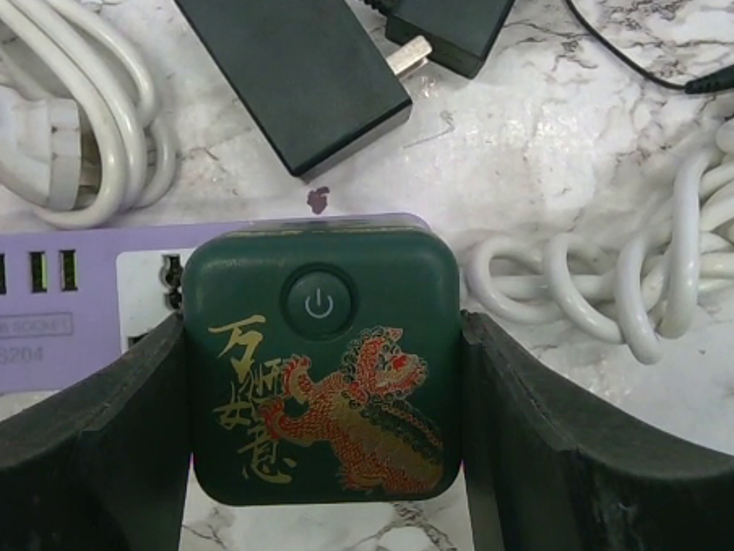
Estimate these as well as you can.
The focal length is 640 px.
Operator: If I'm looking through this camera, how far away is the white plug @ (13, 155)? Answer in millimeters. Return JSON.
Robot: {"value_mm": 185}
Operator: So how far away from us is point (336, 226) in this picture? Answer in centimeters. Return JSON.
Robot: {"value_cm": 14.0}
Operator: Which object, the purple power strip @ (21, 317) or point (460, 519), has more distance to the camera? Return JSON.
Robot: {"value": "point (460, 519)"}
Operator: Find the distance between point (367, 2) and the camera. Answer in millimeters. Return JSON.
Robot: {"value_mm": 208}
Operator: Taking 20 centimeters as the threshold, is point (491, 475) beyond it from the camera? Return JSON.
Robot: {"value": false}
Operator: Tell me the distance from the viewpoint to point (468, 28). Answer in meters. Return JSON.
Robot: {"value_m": 0.196}
